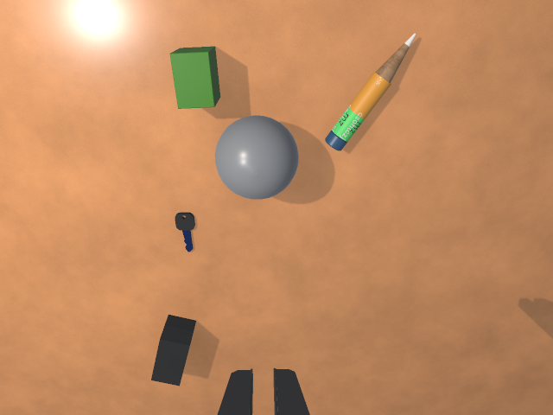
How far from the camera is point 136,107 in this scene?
36.6 centimetres

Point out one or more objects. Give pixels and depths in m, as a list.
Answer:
- key [186,227]: 0.415 m
- block [195,77]: 0.317 m
- marker [366,98]: 0.344 m
- ball [257,157]: 0.315 m

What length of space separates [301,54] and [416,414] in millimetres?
467

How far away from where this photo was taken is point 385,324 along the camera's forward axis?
18.69 inches

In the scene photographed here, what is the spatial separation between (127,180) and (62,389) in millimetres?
310

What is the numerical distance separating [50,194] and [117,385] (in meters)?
0.260

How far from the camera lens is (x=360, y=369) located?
0.506m

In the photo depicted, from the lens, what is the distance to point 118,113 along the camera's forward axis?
0.368 metres

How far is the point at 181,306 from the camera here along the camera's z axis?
0.464 meters

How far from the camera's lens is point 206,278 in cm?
44.7

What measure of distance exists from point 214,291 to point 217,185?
12.6 cm

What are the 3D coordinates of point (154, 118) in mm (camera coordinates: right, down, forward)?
(-108, -78, 370)

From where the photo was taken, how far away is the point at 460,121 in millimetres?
370

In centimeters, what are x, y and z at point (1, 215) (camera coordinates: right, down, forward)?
(-27.1, 0.8, 41.4)

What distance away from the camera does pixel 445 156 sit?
385 mm

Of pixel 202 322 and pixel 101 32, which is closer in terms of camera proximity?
pixel 101 32

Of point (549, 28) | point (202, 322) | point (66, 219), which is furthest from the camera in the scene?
point (202, 322)

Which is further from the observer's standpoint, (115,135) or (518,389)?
(518,389)
